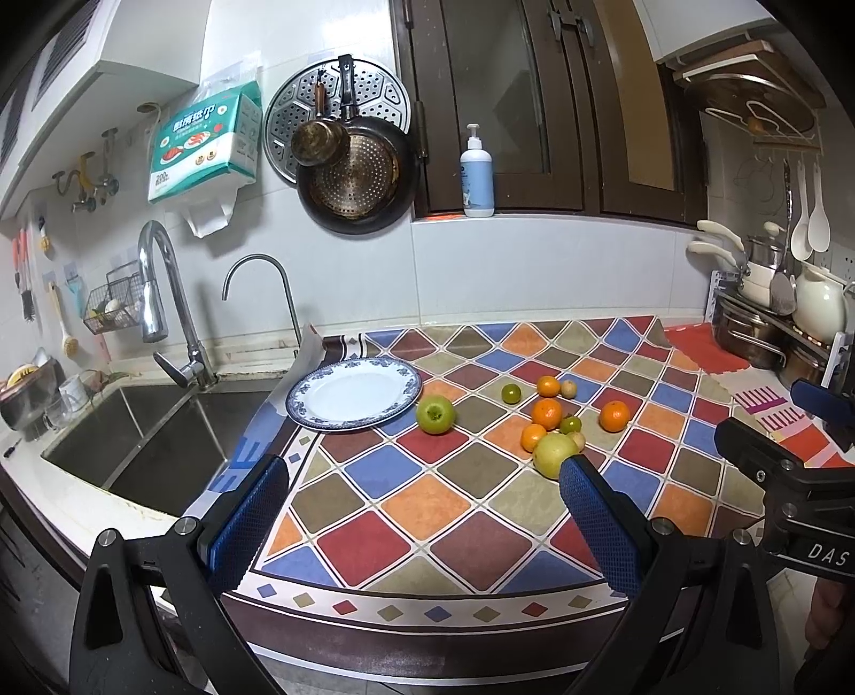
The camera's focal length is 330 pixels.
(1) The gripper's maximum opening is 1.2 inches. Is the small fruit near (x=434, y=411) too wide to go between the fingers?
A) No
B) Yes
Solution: B
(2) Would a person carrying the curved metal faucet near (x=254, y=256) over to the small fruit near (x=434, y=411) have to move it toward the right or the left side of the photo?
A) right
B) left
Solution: A
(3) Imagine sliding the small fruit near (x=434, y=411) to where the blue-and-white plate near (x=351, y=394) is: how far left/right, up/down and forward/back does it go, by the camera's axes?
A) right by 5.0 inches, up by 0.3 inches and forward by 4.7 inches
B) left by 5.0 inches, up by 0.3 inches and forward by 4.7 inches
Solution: B
